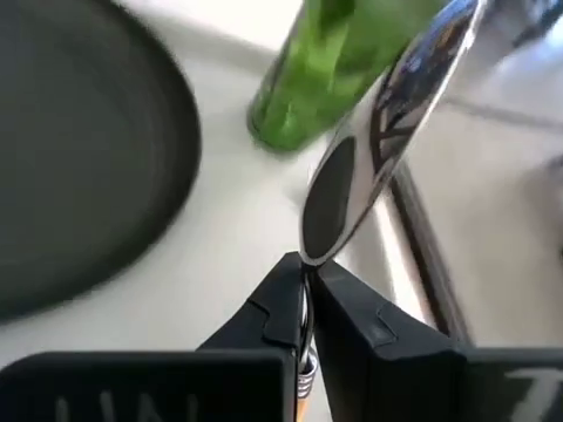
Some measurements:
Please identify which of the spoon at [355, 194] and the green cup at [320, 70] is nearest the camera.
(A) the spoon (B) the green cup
(A) the spoon
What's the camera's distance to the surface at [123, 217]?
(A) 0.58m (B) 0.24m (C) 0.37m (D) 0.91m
(B) 0.24m
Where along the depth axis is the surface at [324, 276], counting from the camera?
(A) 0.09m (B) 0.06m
(A) 0.09m
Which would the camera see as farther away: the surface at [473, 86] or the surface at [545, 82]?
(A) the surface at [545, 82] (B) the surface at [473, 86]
(A) the surface at [545, 82]
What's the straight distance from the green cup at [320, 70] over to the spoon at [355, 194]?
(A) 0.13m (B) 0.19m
(B) 0.19m
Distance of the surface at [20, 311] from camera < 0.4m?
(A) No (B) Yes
(B) Yes
